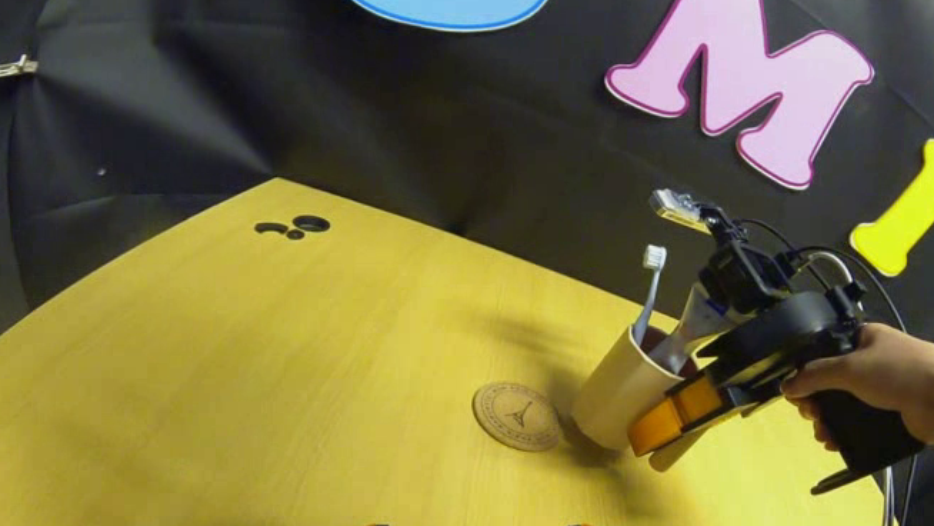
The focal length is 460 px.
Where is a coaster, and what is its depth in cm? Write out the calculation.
Position in the image: (511, 409)
Edge pixels: (473, 401), (560, 430)
Apparent size = √((560 - 473)² + (430 - 401)²) = 92 px
True size ≈ 8.7 cm
Distance = focal length × true size / apparent size = 460 × 8.7 / 92 = 43.5 cm
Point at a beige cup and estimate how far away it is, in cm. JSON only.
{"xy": [626, 388], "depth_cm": 34.6}
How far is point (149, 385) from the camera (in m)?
0.278
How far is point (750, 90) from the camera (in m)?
0.462
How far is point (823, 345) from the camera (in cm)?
23.8
